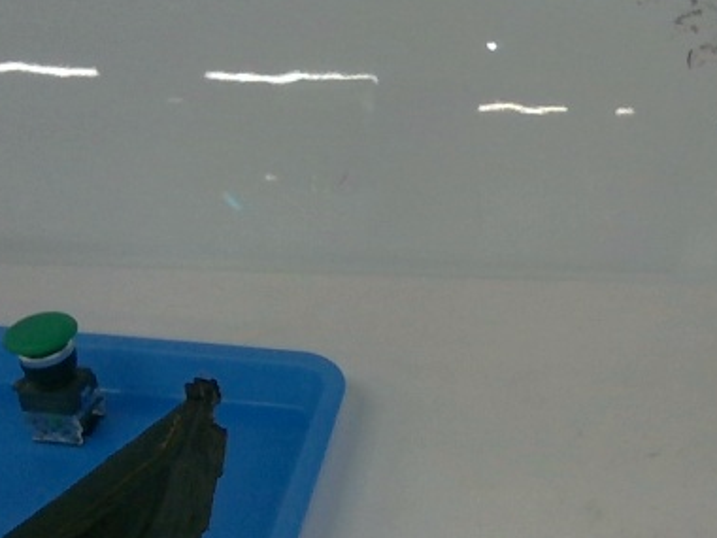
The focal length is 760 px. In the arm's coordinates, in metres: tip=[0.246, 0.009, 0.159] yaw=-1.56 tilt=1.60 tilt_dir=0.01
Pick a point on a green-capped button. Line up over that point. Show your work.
Green-capped button: at (42, 335)
Where the gripper would land: below the image
Gap right in the image ≈ -0.245 m
Gap up in the image ≈ 0.265 m
Image right, in the arm's axes = (cos(yaw), sin(yaw)) = (cos(-1.56), sin(-1.56)) = (0.011, -1.000)
Image up, in the arm's axes = (-sin(yaw), cos(yaw)) = (1.000, 0.011)
Move = gap right × image right + gap up × image up = -0.245 × (0.011, -1.000) + 0.265 × (1.000, 0.011) = (0.262, 0.248) m
Goal = tip + move = (0.246, 0.009) + (0.262, 0.248) = (0.508, 0.257) m
Length of the move = √(0.262² + 0.248²) = 0.361 m
Lined up before the move (within 0.02 m)? 0.361 ≥ 0.02, so no
